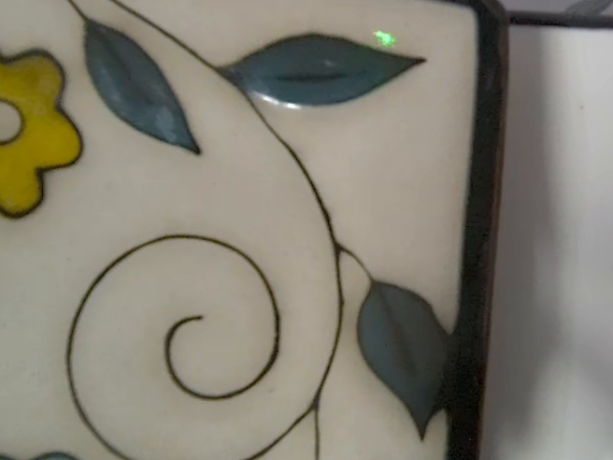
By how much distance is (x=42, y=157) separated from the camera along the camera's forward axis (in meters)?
0.14

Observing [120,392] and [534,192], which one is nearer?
[534,192]

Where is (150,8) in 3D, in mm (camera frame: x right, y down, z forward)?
(-29, -42, 135)

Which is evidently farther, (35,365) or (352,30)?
(35,365)

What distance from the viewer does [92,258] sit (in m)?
0.14

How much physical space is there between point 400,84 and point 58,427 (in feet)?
0.32

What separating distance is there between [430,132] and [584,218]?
35 millimetres

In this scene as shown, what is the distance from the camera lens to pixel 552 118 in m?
0.12

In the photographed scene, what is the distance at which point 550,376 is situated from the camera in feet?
0.40

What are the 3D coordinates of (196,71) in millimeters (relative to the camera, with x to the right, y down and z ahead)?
(-20, -30, 135)

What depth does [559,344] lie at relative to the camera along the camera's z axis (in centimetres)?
12.0

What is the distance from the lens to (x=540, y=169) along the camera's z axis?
121 mm

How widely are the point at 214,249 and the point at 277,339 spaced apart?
0.071ft

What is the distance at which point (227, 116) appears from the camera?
13.5cm

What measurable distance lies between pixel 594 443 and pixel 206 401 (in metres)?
0.08

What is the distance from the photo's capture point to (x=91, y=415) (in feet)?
0.48

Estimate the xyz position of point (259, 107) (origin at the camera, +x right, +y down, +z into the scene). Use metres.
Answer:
(-0.008, -0.024, 0.133)

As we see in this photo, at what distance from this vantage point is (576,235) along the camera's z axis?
0.12m

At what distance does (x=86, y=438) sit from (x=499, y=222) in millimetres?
95

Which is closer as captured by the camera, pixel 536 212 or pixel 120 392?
pixel 536 212

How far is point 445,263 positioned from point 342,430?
3.9 centimetres
